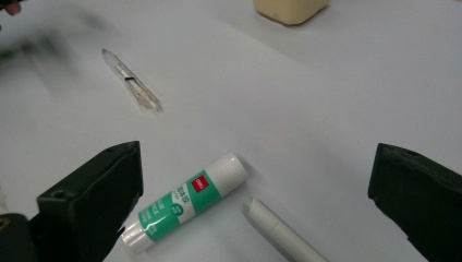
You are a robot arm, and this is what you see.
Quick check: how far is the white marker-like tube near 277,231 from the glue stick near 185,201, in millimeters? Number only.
67
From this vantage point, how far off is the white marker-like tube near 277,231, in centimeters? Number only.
16.3
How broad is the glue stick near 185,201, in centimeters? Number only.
2.3
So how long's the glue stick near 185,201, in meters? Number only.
0.097
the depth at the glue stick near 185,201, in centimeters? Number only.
16.7
